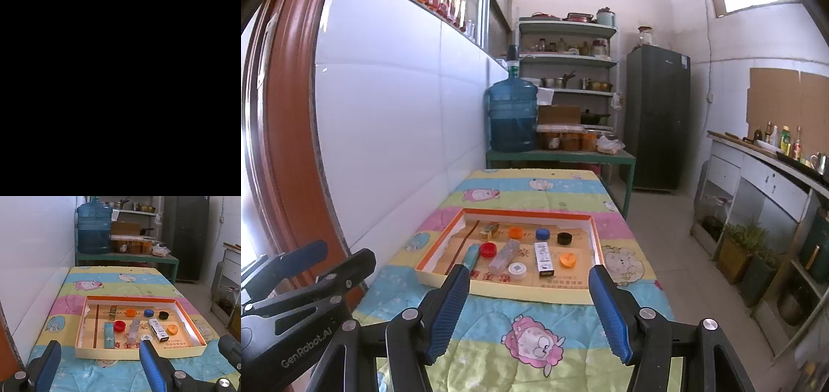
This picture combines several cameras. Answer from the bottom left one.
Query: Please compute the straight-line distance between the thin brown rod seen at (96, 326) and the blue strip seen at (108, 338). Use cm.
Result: It's about 6 cm.
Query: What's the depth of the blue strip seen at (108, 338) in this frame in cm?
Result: That's 35 cm.
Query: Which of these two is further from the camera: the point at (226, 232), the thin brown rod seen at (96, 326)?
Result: the point at (226, 232)
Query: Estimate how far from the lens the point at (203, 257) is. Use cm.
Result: Roughly 233 cm.
